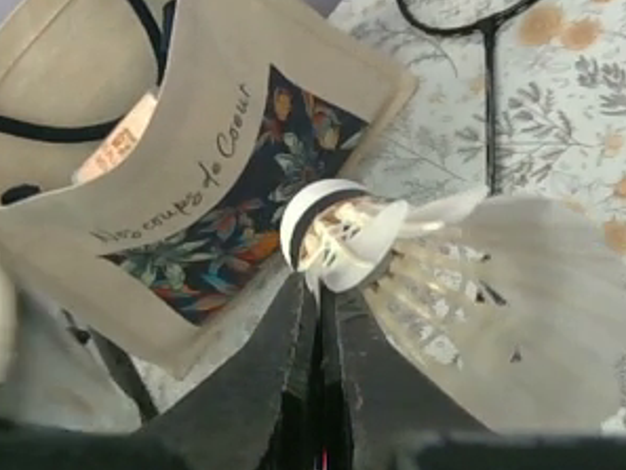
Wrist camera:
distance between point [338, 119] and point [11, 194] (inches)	10.3
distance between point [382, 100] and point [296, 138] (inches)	4.1
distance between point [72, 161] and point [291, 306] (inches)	25.8
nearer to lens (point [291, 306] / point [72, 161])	point [291, 306]
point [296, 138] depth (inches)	25.1
